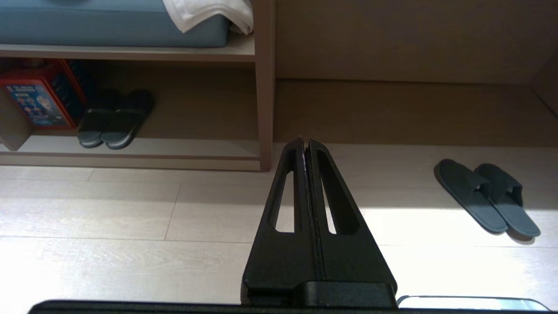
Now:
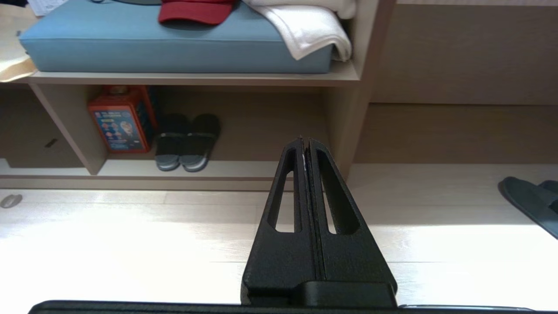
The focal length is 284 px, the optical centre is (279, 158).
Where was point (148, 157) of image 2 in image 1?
[73, 133]
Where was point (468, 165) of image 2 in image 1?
[409, 146]
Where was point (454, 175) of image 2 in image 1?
[390, 157]
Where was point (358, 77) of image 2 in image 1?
[254, 52]
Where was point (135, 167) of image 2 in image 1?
[58, 143]
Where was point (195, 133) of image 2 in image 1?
[123, 109]
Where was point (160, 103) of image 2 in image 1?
[97, 77]
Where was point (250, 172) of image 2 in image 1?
[174, 151]
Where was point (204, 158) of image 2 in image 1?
[128, 135]
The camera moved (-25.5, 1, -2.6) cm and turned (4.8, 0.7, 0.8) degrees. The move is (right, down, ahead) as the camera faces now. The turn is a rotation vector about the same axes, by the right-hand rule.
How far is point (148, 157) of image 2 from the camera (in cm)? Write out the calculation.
In image 1: (73, 133)
Lens distortion: small
Corrected for the turn = (73, 133) rotated by (-4.8, -0.7, -0.8) degrees = (68, 160)
Shift in x = 68 - 148 = -80 px
Pixels from centre = 68 - 279 = -211 px
Depth = (focal length × move right - pixels from centre × move ahead) / shift = (284 × (-25.5) - (-211) × (-2.6)) / (-80) = (-7242 - 548.6) / (-80) = -7790.6 / (-80) = 97.4 cm
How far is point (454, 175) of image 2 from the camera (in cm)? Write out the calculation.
In image 1: (390, 157)
Lens distortion: small
Corrected for the turn = (390, 157) rotated by (-4.8, -0.7, -0.8) degrees = (386, 179)
Shift in x = 386 - 454 = -68 px
Pixels from centre = 386 - 279 = 107 px
Depth = (focal length × move right - pixels from centre × move ahead) / shift = (284 × (-25.5) - 107 × (-2.6)) / (-68) = (-7242 - (-278.2)) / (-68) = -6963.8 / (-68) = 102.4 cm
